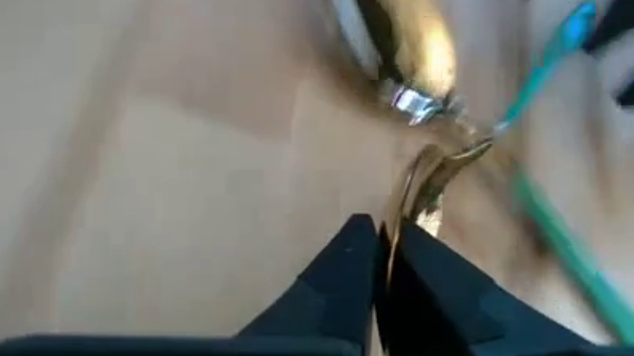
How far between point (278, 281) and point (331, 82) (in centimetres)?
6.0

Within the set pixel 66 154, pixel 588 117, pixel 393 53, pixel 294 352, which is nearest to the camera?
pixel 294 352

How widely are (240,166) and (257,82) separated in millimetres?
26

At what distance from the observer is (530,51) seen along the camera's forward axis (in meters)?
0.187

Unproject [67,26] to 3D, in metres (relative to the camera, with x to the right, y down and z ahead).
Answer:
(-0.062, -0.038, 0.128)

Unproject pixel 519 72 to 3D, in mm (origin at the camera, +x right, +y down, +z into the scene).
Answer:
(72, -37, 180)

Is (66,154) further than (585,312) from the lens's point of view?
No

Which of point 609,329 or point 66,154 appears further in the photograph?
point 609,329

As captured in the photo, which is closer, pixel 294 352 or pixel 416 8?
pixel 294 352

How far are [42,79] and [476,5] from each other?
0.145m

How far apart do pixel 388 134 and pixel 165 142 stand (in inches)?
2.49

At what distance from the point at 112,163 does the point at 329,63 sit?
0.068 metres

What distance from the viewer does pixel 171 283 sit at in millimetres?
116

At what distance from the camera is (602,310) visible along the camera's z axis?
0.504 ft

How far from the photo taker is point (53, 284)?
10.7 cm

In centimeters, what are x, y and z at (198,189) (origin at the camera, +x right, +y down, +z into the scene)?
(-2.9, 0.3, 12.5)

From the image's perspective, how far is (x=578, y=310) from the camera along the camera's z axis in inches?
6.03

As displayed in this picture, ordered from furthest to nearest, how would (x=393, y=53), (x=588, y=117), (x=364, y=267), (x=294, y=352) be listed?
(x=588, y=117) > (x=393, y=53) > (x=364, y=267) > (x=294, y=352)

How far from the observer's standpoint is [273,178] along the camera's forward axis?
133mm

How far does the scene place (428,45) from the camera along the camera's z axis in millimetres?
143

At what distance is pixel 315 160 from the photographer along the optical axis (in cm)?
13.9

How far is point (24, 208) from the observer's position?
0.362ft

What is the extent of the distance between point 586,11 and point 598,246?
100 millimetres
